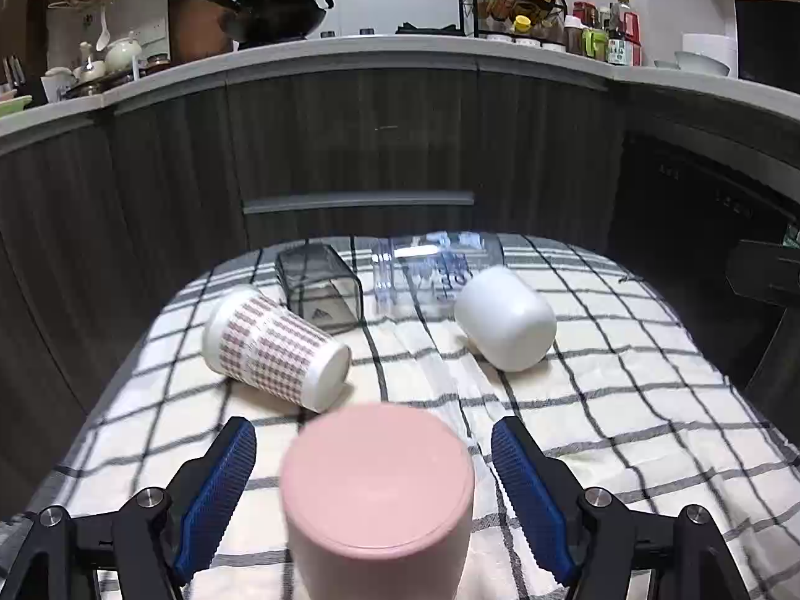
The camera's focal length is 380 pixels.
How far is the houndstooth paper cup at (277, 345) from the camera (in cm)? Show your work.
Real span ≈ 5.6 cm
Opposite edges: (260, 388), (291, 313)
Apparent span = sqrt((291 - 260)^2 + (388 - 313)^2) = 81 px
Depth = focal length * real span / apparent span = 380 * 5.6 / 81 = 26.3 cm
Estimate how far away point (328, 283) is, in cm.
32.1
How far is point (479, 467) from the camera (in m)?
0.212
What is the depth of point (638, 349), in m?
0.299
